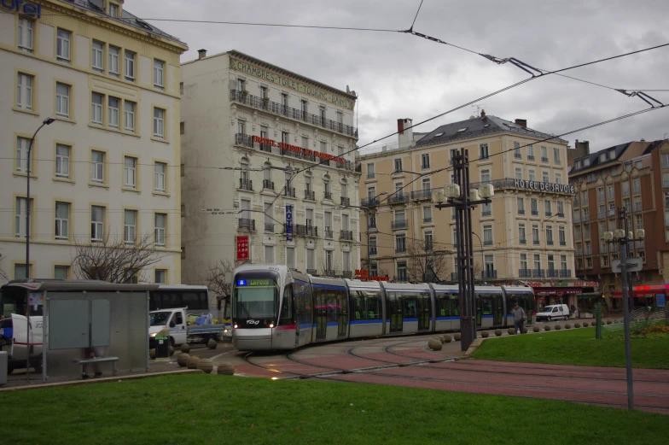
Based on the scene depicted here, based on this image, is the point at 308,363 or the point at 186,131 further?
the point at 186,131

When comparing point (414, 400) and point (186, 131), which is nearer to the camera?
point (414, 400)

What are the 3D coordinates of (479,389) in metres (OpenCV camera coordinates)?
(2.85, 3.27, 15.36)

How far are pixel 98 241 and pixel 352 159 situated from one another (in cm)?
2873

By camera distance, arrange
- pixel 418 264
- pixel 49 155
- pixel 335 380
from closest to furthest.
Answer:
pixel 335 380, pixel 49 155, pixel 418 264

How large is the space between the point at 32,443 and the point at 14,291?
78.1 ft

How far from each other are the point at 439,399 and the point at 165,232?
38.5 meters

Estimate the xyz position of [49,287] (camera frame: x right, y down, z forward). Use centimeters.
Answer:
(-586, 133, 1602)

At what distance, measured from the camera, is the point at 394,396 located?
12586 millimetres

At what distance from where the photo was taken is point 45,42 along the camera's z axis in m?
42.4

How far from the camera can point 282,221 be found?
5866 centimetres

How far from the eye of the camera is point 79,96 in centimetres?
4428

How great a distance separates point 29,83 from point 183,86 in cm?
1871

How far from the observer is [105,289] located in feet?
56.7

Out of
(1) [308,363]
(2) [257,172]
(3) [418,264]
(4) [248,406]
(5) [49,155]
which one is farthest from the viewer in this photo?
(3) [418,264]

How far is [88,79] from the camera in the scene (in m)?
44.7

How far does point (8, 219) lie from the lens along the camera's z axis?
4016 centimetres

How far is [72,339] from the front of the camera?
1634 cm

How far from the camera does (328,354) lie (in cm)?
2605

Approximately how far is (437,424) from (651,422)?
113 inches

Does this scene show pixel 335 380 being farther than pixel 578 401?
Yes

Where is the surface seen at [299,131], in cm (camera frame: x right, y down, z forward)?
(-280, -723, 6178)

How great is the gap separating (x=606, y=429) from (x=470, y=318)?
1623cm
